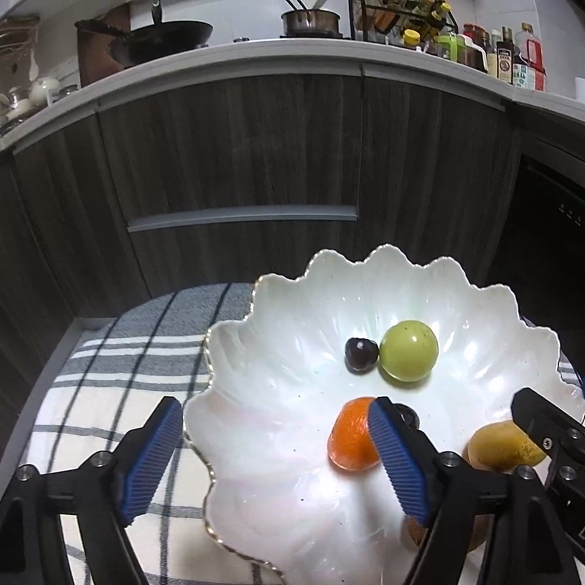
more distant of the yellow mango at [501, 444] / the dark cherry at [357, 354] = dark cherry
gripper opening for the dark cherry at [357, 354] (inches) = 1
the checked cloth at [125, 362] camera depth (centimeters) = 26
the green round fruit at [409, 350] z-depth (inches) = 8
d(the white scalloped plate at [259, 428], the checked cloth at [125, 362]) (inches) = 6
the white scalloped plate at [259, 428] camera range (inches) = 7
